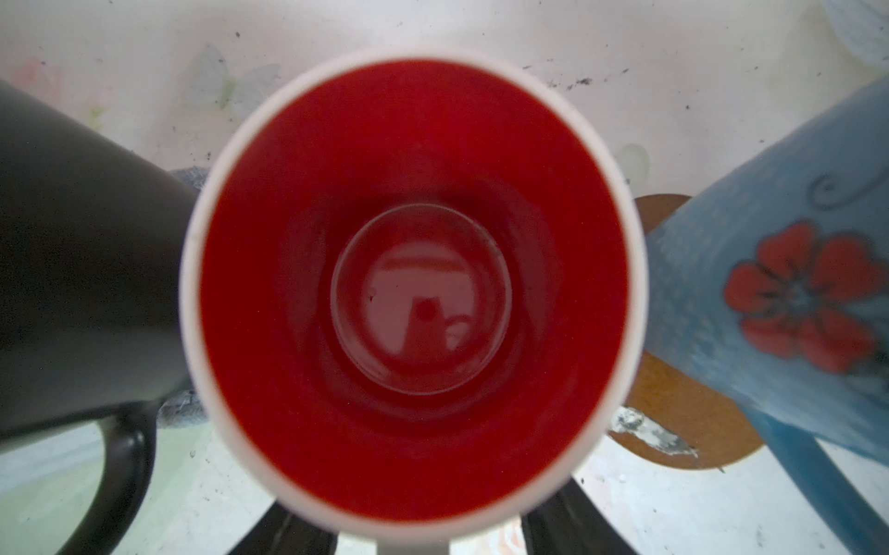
Where's the black cup at x=72, y=268 relative to the claw, left or right?
=> Left
I need to center on the blue-grey woven coaster at x=185, y=408. Shift left or right?
=> Left
Compute the depth of the black cup at x=72, y=268 in camera coordinates. (in cm)
=> 6.0 centimetres
Robot, how far forward along the gripper's axis is the blue-grey woven coaster at x=185, y=408 from your fingertips (cm)?
=> 3.2 centimetres
